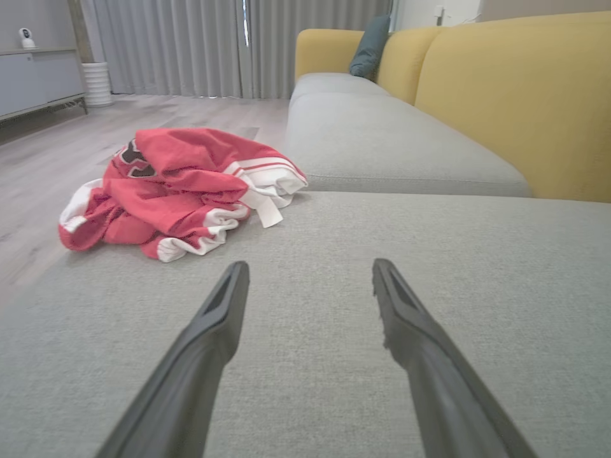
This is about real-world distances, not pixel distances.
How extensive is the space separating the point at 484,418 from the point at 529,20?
3.841 feet

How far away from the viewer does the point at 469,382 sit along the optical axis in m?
0.06

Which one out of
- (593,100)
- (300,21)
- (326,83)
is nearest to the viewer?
(593,100)

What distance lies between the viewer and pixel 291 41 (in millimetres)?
3329

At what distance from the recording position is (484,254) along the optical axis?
319 millimetres

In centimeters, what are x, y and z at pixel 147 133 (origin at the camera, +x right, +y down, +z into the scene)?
(-16.9, -10.2, 33.7)

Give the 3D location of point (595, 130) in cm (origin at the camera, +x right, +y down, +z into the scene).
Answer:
(55.8, -19.1, 57.7)

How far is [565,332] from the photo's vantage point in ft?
0.77

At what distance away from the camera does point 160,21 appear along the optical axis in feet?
10.49

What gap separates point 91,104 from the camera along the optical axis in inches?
111.07

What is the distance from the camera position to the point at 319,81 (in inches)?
75.90

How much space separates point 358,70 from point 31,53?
2.18m

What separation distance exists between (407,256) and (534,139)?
2.112 feet

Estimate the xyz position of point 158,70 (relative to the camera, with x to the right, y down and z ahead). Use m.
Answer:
(-1.593, -1.721, 3.425)

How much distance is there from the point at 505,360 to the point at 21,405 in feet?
1.08

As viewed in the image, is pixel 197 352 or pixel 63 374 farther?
pixel 63 374

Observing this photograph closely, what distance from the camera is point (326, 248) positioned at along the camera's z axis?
325 mm

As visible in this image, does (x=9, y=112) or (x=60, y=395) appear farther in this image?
(x=9, y=112)

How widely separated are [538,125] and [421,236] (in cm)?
60.4

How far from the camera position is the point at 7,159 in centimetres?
163.1

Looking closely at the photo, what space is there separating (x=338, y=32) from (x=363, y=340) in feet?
9.39

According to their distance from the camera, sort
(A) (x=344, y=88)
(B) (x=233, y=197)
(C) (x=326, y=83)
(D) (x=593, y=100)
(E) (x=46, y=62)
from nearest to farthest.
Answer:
(B) (x=233, y=197) < (D) (x=593, y=100) < (A) (x=344, y=88) < (C) (x=326, y=83) < (E) (x=46, y=62)
